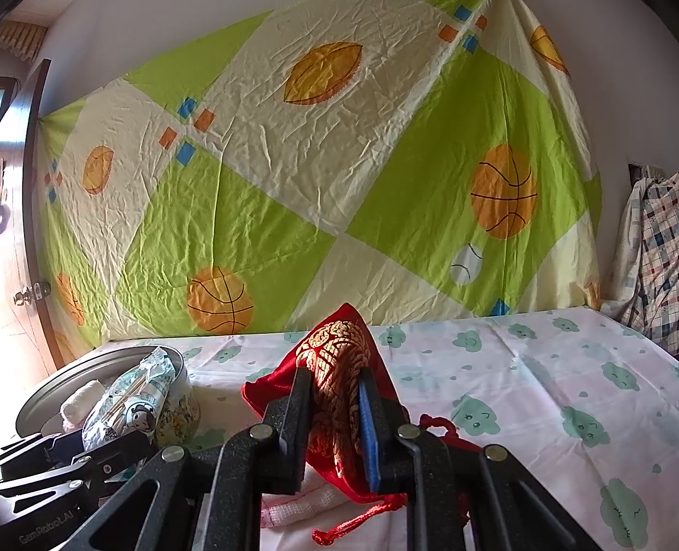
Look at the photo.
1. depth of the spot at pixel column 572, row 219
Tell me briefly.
Approximately 37.5 cm.
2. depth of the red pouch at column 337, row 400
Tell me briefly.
Approximately 10.0 cm.
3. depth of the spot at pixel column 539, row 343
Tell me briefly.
Approximately 33.3 cm.
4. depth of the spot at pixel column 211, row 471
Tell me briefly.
Approximately 6.1 cm.
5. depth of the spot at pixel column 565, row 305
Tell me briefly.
Approximately 42.5 cm.
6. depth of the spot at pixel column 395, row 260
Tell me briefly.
Approximately 48.2 cm.
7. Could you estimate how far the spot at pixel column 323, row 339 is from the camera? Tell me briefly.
Depth: 12.3 cm.
